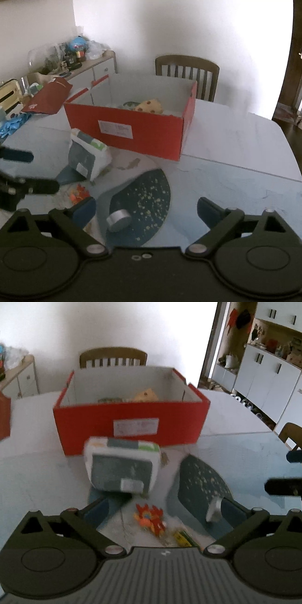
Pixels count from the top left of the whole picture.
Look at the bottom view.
the tissue pack at (123,468) grip opening - 3.0 inches
deeper of the table at (248,446) and the red box at (130,423) - the table
